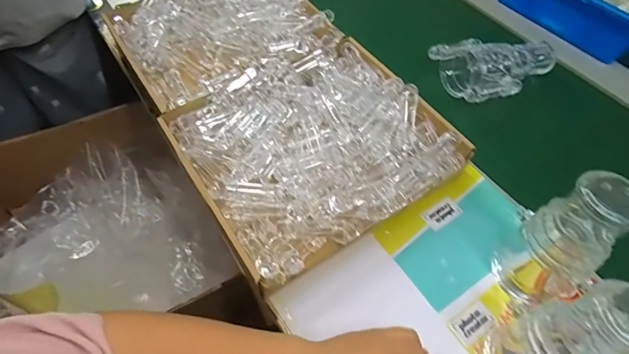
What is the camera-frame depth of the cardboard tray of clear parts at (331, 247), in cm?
52.3
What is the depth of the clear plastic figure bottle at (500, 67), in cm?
64.2
